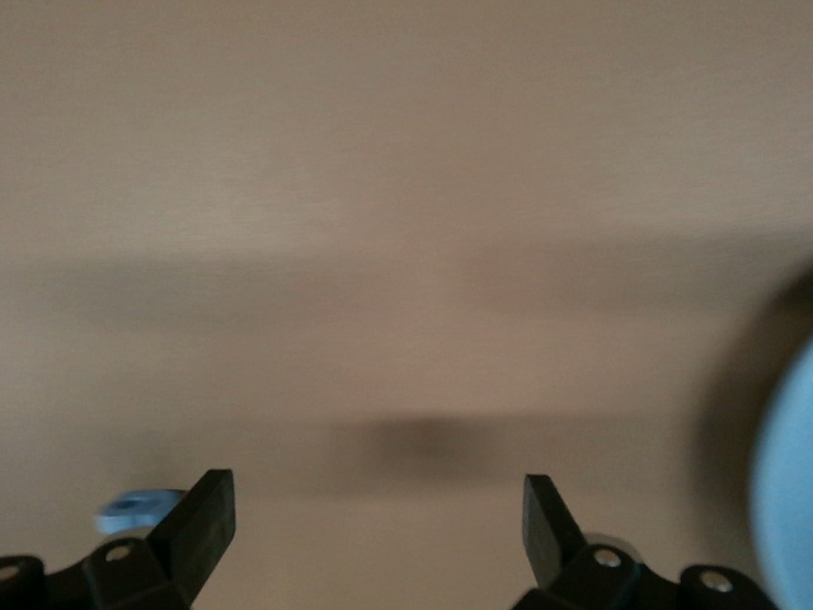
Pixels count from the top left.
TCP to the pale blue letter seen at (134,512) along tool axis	47 millimeters
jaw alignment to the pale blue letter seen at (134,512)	left 111 millimeters / down 31 millimeters
